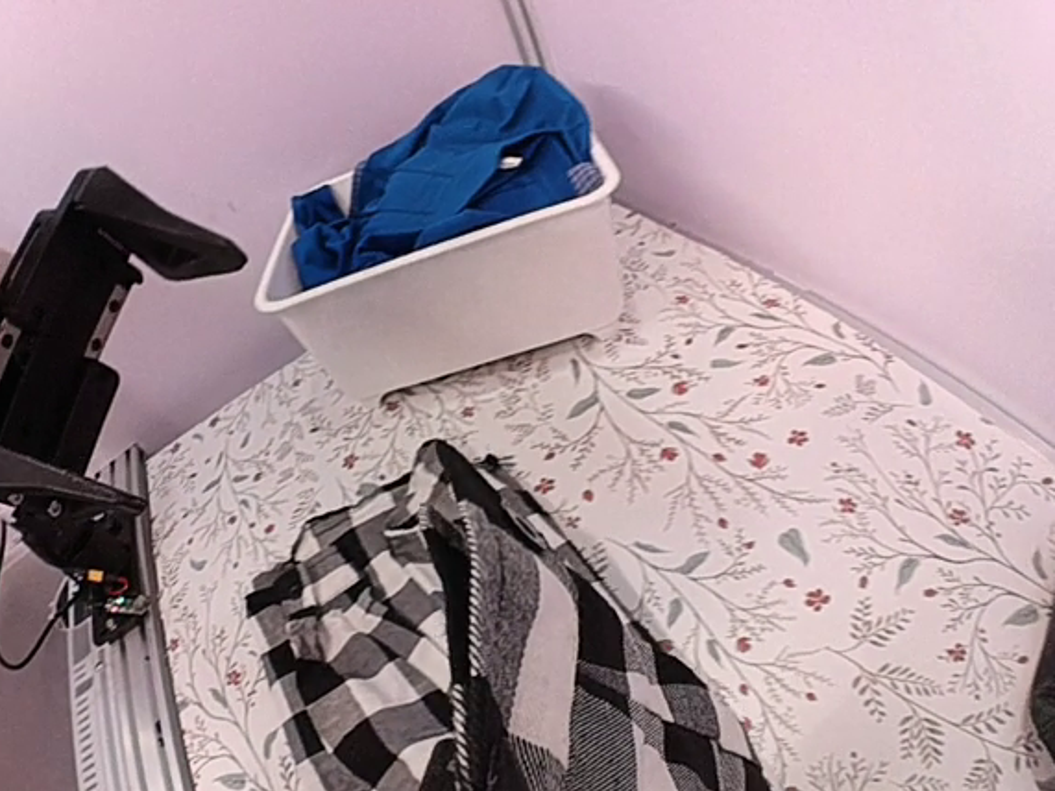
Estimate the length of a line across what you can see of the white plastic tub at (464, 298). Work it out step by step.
Real span: about 30.4 cm
Edges: (278, 317), (612, 238)
Span in the image = sqrt((612 - 278)^2 + (317 - 238)^2) = 343 px
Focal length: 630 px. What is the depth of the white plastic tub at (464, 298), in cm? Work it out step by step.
Depth = focal length * real span / span in the image = 630 * 30.4 / 343 = 55.8 cm
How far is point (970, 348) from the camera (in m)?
0.408
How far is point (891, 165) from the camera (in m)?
0.388
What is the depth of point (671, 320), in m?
0.594
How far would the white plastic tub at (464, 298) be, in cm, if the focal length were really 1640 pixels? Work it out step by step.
Depth = focal length * real span / span in the image = 1640 * 30.4 / 343 = 145.4 cm
